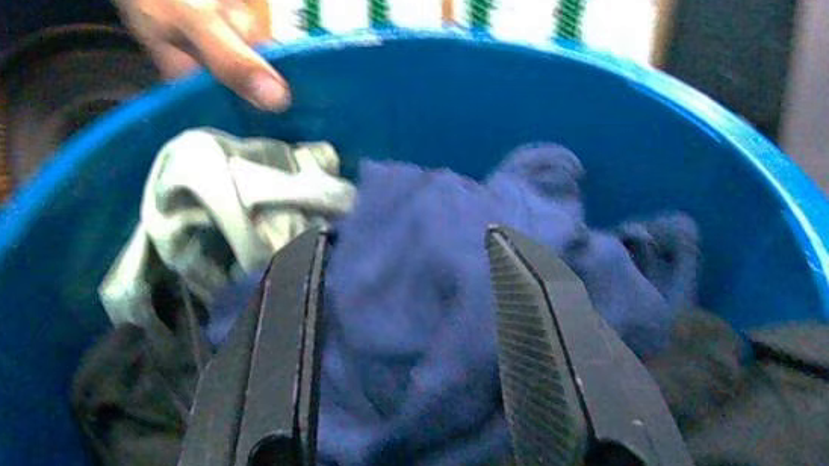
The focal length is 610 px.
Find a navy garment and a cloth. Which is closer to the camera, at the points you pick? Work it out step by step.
Navy garment: at (410, 415), depth ≈ 15.7 cm
Cloth: at (229, 198), depth ≈ 27.0 cm
Comparison: 15.7 < 27.0
Closer: navy garment
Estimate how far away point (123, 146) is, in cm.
27.4
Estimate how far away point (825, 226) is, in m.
0.20
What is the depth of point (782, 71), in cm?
37.7
